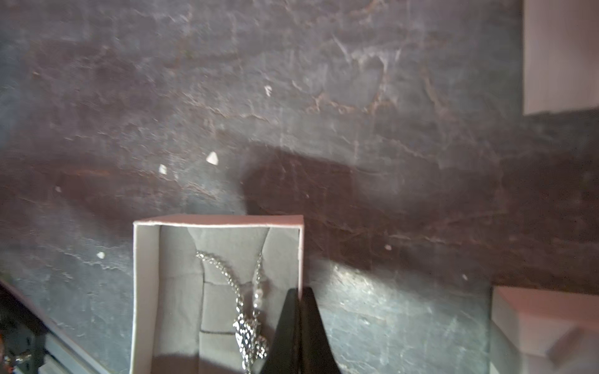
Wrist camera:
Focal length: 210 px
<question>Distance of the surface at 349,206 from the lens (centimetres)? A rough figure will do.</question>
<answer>12 centimetres.</answer>
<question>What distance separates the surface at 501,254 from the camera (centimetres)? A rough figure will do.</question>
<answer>10 centimetres.</answer>
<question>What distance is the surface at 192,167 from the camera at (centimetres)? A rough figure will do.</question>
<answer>16 centimetres.</answer>
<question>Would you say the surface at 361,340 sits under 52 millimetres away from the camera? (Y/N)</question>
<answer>N.</answer>
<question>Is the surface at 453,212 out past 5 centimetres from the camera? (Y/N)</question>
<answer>Y.</answer>
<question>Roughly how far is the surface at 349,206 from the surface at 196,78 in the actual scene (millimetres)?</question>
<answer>132 millimetres.</answer>
